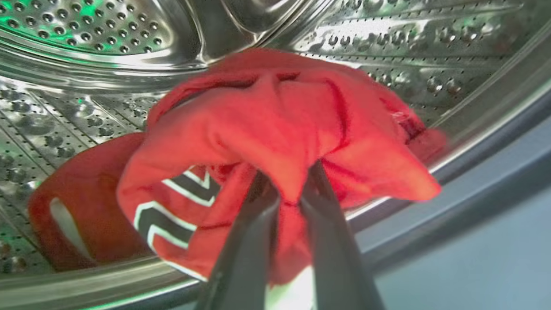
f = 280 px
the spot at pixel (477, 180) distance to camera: 137 mm
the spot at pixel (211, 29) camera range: 364 mm
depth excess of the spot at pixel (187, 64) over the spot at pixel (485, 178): 239 mm
